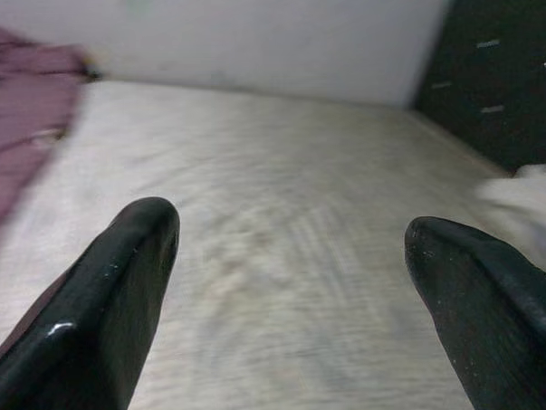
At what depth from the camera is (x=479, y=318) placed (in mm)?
71

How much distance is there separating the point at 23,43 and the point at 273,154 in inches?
34.42

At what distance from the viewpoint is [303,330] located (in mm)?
541

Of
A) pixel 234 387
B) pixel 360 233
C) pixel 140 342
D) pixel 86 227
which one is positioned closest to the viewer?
pixel 140 342

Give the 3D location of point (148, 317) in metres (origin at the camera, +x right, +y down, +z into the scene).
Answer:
(-0.028, 0.025, 0.083)

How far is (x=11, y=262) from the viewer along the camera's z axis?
0.558m

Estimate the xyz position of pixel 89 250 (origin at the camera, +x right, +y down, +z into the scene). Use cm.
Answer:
(-3.6, 0.9, 7.2)

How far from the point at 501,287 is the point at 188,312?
517mm

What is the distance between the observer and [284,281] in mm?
618

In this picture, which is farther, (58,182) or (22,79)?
(22,79)

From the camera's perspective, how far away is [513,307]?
6.2 cm

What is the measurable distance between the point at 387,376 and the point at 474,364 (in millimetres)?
485

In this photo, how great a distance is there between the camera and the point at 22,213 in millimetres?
652

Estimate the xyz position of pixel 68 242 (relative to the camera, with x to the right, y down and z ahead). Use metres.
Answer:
(-0.343, 0.062, 0.613)

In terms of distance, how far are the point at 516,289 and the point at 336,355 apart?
0.494 m

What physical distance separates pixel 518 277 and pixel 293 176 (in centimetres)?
85.7

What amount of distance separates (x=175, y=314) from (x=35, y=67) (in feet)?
3.257

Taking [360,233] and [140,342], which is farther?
[360,233]

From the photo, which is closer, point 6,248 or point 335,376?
point 335,376

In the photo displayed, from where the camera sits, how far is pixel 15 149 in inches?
30.21

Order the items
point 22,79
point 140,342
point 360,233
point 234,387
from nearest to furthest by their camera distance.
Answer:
1. point 140,342
2. point 234,387
3. point 360,233
4. point 22,79

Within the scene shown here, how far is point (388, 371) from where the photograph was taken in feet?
1.662

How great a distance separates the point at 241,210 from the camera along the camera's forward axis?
30.03 inches
